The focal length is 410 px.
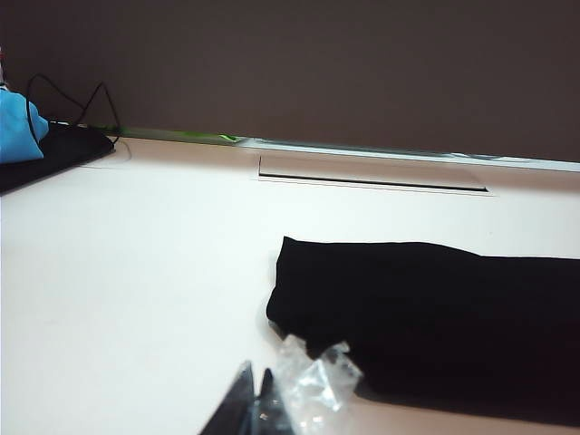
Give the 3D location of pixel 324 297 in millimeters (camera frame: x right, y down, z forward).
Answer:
(25, 71, 370)

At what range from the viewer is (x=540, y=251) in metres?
0.51

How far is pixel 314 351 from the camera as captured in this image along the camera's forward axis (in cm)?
31.3

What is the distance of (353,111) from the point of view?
73.7 centimetres

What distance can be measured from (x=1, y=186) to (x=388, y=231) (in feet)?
1.54

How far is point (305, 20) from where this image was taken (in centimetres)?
66.1

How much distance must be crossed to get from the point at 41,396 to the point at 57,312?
0.271 ft

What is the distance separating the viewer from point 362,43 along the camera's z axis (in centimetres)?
68.0

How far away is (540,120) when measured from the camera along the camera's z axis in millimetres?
755

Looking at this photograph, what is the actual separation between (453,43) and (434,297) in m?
0.49

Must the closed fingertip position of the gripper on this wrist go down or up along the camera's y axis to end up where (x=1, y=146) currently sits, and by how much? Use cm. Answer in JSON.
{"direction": "up", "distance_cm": 12.9}

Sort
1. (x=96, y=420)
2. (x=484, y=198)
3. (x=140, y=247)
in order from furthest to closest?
1. (x=484, y=198)
2. (x=140, y=247)
3. (x=96, y=420)

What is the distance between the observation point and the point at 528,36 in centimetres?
67.7

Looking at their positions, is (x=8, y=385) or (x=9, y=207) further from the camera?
(x=9, y=207)

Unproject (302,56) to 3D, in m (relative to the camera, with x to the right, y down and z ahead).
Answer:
(0.008, -0.270, 0.688)

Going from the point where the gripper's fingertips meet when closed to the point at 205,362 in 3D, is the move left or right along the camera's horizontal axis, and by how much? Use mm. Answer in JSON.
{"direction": "left", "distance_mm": 58}

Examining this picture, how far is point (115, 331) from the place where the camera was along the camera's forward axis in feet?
1.04

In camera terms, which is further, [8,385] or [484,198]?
[484,198]

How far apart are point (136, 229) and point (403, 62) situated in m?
0.51

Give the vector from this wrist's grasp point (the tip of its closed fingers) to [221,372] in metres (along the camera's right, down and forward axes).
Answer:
(-0.045, 0.071, 0.199)

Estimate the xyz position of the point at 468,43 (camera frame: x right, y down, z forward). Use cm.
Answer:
(28.2, -28.9, 68.1)

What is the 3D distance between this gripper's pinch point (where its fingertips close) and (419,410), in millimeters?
228

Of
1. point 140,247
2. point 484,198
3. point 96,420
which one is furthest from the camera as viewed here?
point 484,198

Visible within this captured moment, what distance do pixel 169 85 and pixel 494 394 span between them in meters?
0.65

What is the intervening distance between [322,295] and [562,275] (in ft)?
0.90

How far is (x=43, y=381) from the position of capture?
27.0cm

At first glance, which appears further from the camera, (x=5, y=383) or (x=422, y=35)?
(x=422, y=35)
